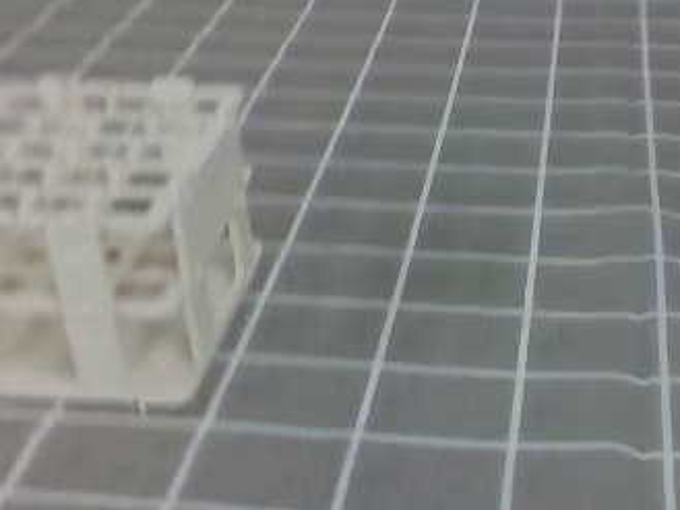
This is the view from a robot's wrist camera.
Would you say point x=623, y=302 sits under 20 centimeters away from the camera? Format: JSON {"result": false}
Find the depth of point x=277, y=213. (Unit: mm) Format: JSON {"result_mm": 504}
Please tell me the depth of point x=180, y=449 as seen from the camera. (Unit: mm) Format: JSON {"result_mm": 373}
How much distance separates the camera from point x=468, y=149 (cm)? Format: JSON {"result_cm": 54.8}
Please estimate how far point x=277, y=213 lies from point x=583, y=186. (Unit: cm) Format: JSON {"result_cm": 12.5}
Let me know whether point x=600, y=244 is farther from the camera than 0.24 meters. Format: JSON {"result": true}
